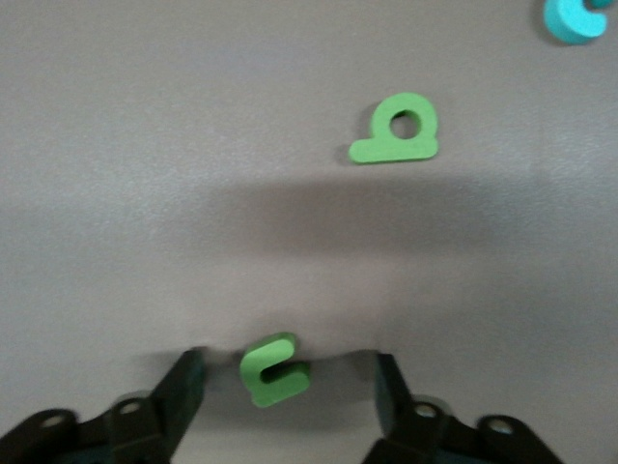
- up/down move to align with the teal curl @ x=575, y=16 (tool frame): Up 5.6 in
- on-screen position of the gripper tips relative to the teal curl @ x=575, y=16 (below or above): Below
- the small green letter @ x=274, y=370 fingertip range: 0.6 in
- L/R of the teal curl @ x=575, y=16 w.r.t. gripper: Right
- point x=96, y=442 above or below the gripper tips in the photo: Below
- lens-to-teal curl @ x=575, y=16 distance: 5.2 in
